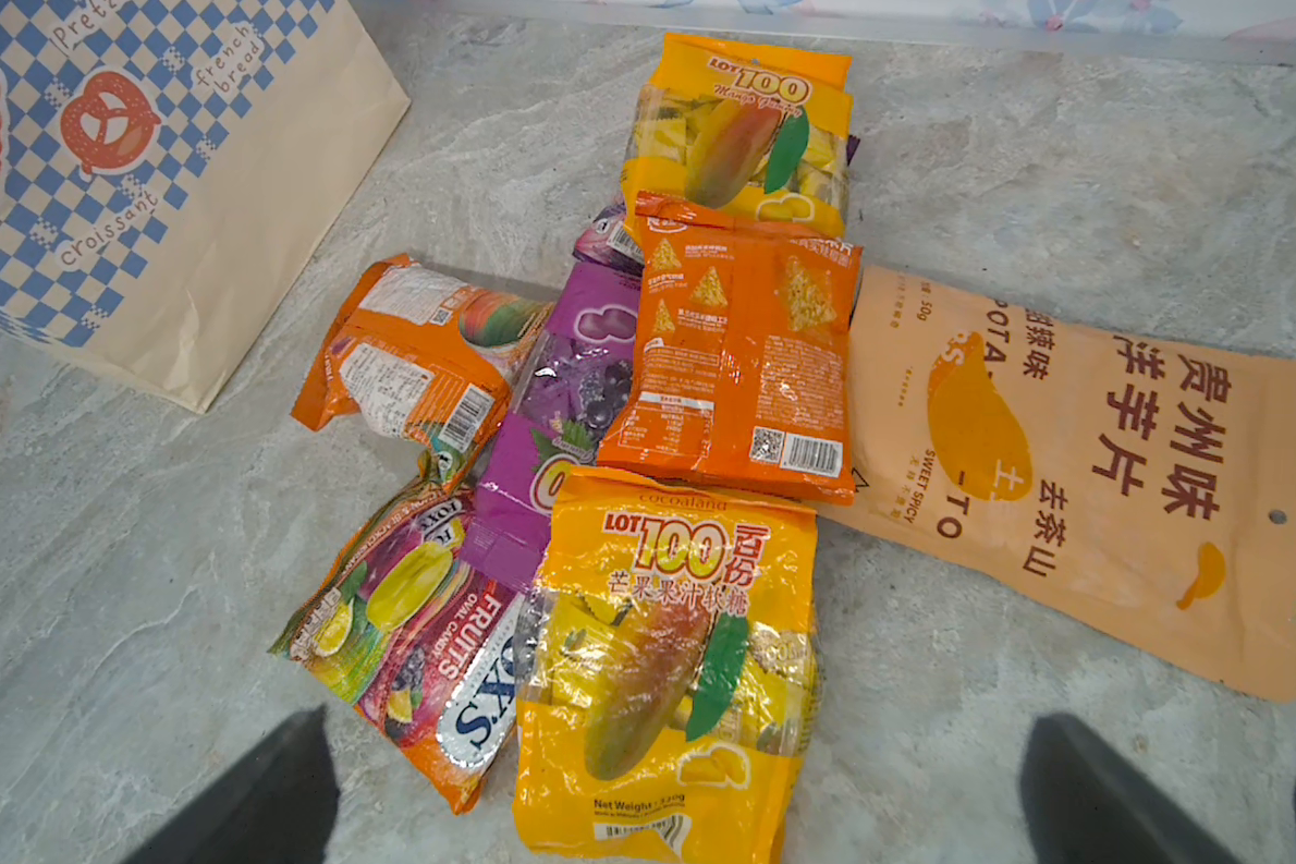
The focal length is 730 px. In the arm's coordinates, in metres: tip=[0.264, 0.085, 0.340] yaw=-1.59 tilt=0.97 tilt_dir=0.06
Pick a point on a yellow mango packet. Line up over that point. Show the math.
Yellow mango packet: pixel (667, 623)
Going straight down, the gripper lands at: (738, 760)
Gap right in the picture ≈ -0.033 m
Gap up in the picture ≈ 0.054 m
Picture right, in the arm's axes = (cos(yaw), sin(yaw)) = (cos(-1.59), sin(-1.59)) = (-0.019, -1.000)
Picture up, in the arm's axes = (-sin(yaw), cos(yaw)) = (1.000, -0.019)
Move = gap right · picture right + gap up · picture up = -0.033 · (-0.019, -1.000) + 0.054 · (1.000, -0.019) = (0.055, 0.032) m
New position = tip + move = (0.264, 0.085) + (0.055, 0.032) = (0.319, 0.117) m
Length of the move = √(0.055² + 0.032²) = 0.064 m
Lined up before the move (within 0.02 m)? 0.064 ≥ 0.02, so no
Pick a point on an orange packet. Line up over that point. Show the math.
Orange packet: pixel (732, 414)
Going straight down, the gripper lands at: (738, 760)
Gap right in the picture ≈ 0.002 m
Gap up in the picture ≈ 0.148 m
Picture right, in the arm's axes = (cos(yaw), sin(yaw)) = (cos(-1.59), sin(-1.59)) = (-0.019, -1.000)
Picture up, in the arm's axes = (-sin(yaw), cos(yaw)) = (1.000, -0.019)
Move = gap right · picture right + gap up · picture up = 0.002 · (-0.019, -1.000) + 0.148 · (1.000, -0.019) = (0.148, -0.005) m
New position = tip + move = (0.264, 0.085) + (0.148, -0.005) = (0.412, 0.080) m
Length of the move = √(0.148² + (-0.005)²) = 0.148 m
Lined up before the move (within 0.02 m)? 0.148 ≥ 0.02, so no
